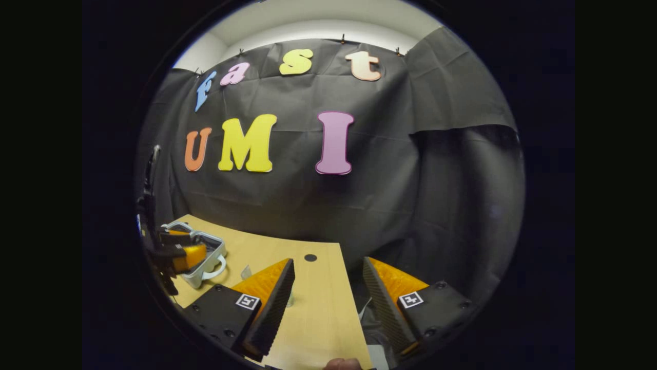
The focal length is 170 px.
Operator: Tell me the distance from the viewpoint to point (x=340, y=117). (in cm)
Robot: Point (x=340, y=117) sits about 70.3 cm away.
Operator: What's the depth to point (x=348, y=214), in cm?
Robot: It's 81.7 cm away.
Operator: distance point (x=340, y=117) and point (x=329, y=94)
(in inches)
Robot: They're about 6.5 in apart.
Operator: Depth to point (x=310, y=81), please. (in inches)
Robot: I'd say 26.0 in.
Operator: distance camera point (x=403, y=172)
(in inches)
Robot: 30.3 in or so.
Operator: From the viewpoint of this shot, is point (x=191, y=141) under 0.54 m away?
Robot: no
